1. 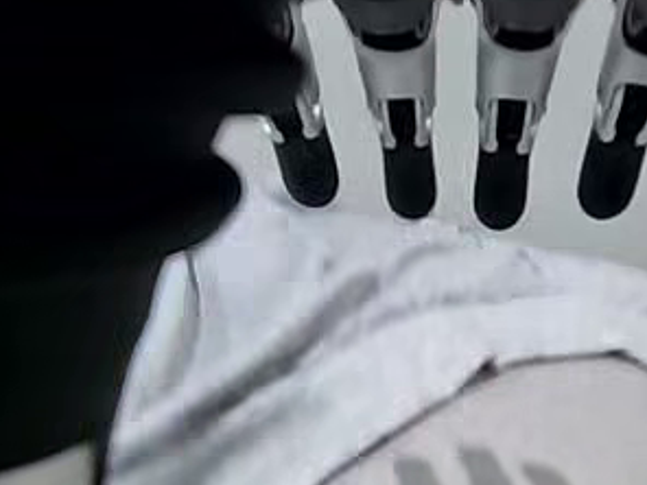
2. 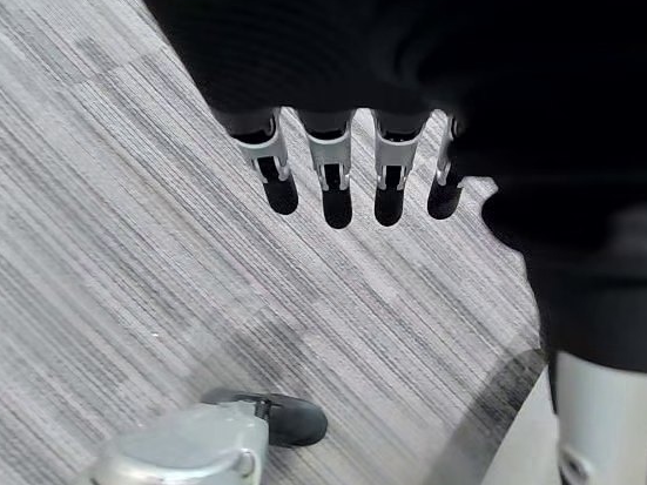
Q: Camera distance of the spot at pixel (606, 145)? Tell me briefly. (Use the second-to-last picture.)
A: It's about 158 millimetres away.
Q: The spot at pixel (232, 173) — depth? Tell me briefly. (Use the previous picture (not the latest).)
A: Roughly 65 millimetres.
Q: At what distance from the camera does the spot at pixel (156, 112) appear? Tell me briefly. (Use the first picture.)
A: 57 millimetres or so.
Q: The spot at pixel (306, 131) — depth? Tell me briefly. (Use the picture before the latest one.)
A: It's about 171 millimetres away.
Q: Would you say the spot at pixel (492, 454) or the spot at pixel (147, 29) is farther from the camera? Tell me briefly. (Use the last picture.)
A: I'd go with the spot at pixel (147, 29).
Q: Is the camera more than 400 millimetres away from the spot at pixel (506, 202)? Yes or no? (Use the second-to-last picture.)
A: No
